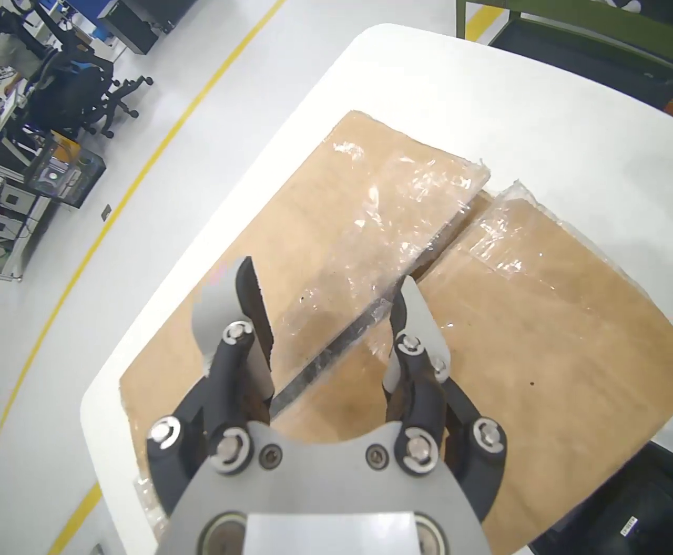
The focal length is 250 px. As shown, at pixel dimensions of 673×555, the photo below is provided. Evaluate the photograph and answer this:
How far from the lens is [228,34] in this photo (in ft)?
5.793

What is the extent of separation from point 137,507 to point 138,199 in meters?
1.887

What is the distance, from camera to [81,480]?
52.29 inches

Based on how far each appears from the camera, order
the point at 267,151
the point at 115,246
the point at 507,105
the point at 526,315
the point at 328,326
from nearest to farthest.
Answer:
the point at 526,315 < the point at 328,326 < the point at 507,105 < the point at 267,151 < the point at 115,246

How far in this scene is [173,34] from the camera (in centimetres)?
217.5

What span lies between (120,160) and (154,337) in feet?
8.251

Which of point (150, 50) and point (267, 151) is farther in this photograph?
point (150, 50)

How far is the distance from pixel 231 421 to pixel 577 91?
0.468 metres

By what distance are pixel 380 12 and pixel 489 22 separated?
585 millimetres

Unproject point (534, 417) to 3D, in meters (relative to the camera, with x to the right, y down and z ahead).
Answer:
(0.093, 0.062, 0.106)

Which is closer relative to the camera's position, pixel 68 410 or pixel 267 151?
pixel 267 151

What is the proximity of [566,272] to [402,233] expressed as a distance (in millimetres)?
77

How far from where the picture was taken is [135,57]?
240.7cm

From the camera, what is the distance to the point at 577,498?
0.094 meters

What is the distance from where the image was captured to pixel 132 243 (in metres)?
1.600

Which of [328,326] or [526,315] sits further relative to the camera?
[328,326]

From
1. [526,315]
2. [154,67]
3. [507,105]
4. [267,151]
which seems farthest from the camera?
[154,67]

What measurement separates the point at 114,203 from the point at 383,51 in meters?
2.225

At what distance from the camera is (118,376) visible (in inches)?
18.75

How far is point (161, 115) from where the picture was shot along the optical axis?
184.4 centimetres

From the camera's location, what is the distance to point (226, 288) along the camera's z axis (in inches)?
3.95

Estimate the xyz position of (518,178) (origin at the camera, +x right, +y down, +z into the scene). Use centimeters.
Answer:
(22.0, -11.6, 27.9)

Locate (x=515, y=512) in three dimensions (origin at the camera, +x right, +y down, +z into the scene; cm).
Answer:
(8.4, 10.5, 10.1)
